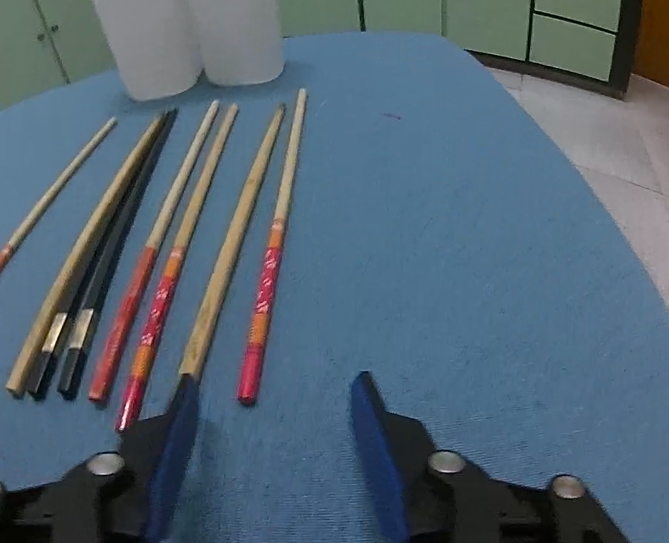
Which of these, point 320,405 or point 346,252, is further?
point 346,252

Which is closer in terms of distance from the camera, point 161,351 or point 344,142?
point 161,351

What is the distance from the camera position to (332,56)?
351mm

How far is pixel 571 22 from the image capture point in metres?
1.283

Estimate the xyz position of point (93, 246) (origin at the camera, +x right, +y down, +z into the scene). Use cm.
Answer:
(-12.1, -1.3, 19.0)

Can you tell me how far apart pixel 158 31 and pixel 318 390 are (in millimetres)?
298

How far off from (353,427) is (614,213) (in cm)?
113.8

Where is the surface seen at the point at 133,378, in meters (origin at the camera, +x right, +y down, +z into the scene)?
(-0.072, 0.039, 0.138)

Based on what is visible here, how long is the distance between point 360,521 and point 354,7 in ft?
6.411

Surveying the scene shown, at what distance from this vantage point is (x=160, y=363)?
147 millimetres

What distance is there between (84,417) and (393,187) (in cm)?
17.5

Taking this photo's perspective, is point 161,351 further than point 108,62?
No

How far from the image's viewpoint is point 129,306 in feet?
0.527

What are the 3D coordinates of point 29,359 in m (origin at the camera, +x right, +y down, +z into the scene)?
(-0.128, 0.038, 0.142)

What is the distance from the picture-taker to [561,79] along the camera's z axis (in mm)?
1481

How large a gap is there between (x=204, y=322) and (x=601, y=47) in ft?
6.159

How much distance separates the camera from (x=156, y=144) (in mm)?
257

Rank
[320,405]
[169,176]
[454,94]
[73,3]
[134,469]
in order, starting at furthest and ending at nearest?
[73,3]
[454,94]
[169,176]
[320,405]
[134,469]

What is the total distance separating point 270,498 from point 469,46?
73.79 inches

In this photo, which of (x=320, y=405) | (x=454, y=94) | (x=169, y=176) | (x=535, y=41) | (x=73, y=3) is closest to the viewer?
(x=320, y=405)

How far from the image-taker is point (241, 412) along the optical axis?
133 millimetres

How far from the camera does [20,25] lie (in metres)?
1.013

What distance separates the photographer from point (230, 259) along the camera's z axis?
0.177 m
